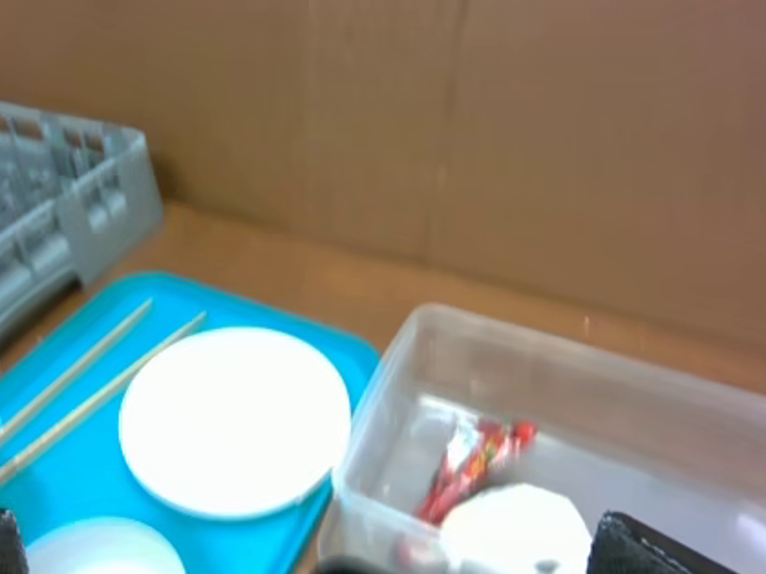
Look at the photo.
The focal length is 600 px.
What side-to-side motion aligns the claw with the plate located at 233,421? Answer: 6 centimetres to the left.
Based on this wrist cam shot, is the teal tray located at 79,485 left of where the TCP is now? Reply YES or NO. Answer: YES.
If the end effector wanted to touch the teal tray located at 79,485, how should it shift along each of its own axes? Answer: 17 centimetres to the left / 23 centimetres down / 29 centimetres forward.
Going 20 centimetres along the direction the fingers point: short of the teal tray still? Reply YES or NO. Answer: YES.
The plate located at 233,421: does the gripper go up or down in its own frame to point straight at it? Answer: Down.
